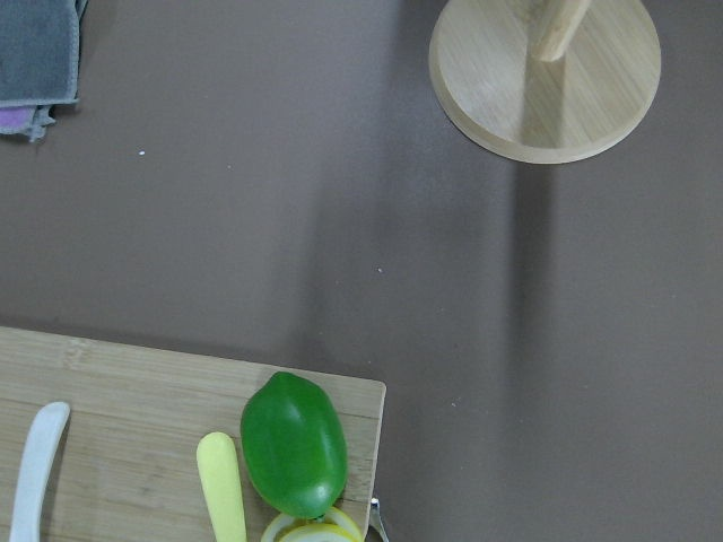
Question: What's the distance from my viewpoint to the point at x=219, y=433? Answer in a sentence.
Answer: It's about 11.4 in away.

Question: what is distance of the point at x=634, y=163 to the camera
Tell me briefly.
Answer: Somewhere near 13.1 in.

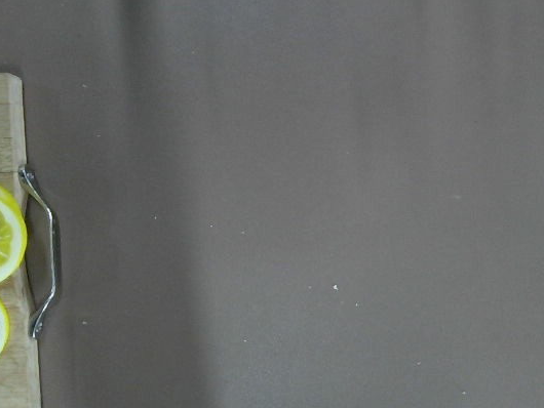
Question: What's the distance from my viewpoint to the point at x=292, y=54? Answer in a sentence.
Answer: It's about 12.9 in away.

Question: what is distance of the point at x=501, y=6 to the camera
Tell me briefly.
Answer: Somewhere near 12.9 in.

